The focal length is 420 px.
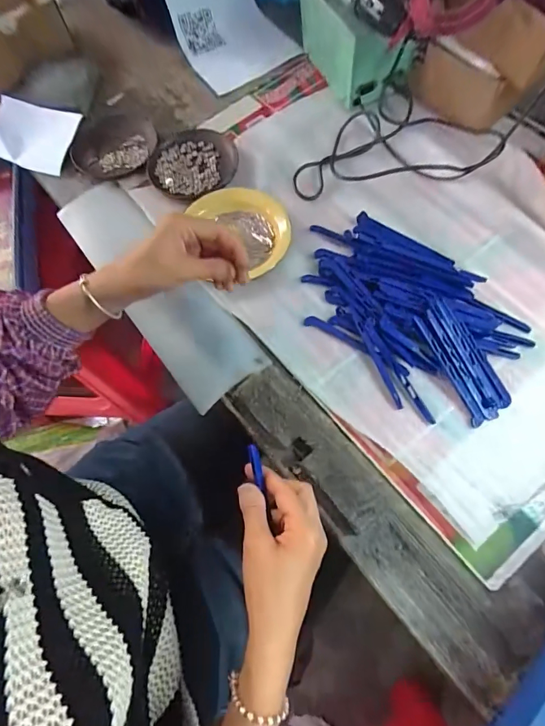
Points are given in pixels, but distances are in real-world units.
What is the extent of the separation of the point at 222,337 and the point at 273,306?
0.067 m

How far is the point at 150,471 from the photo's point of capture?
1.644 feet

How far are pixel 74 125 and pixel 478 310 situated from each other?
0.562 m

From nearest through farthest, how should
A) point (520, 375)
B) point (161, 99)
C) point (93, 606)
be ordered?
point (93, 606)
point (520, 375)
point (161, 99)

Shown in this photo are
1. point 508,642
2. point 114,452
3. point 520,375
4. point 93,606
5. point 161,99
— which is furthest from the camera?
point 161,99

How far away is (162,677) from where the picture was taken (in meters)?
0.356

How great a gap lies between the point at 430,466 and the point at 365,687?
698 millimetres

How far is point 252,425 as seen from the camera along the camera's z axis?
0.420 m

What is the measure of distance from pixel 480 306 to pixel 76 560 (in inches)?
17.84

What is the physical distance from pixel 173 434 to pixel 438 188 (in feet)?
1.565

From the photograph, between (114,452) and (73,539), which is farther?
(114,452)

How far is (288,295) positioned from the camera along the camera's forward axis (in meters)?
0.477

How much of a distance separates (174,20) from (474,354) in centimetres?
65.9

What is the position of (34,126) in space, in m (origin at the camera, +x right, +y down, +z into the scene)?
(-0.328, -0.326, 0.574)

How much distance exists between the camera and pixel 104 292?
0.387 metres

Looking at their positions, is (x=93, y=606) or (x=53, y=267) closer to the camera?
(x=93, y=606)

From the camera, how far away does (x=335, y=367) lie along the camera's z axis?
0.440 metres

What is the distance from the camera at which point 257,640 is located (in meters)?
0.297

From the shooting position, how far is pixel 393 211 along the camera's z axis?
507 millimetres

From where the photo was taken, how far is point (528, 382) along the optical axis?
1.389ft

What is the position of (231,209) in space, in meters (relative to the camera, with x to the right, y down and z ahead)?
(-0.051, -0.194, 0.527)

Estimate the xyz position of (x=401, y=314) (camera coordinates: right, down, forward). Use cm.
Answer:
(13.6, -5.1, 43.7)

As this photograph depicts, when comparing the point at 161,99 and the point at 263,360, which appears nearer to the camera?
the point at 263,360
